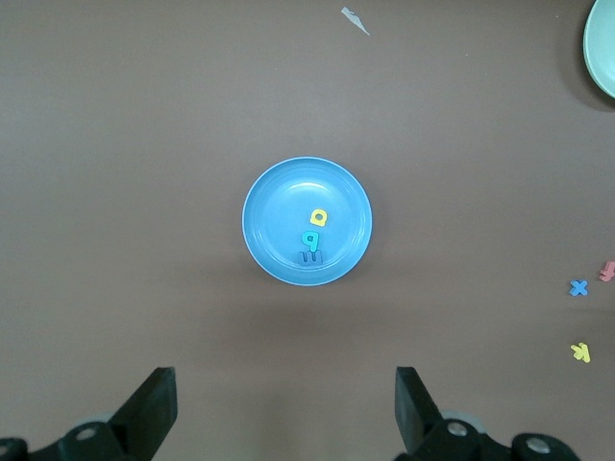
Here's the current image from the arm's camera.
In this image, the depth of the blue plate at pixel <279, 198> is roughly 22.7 in.
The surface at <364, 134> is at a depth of 22.4 in.
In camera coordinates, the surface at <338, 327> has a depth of 24.2 in.
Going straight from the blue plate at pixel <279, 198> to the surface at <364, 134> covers 6.4 in.
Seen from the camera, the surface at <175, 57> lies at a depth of 21.9 in.
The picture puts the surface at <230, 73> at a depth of 22.0 in.
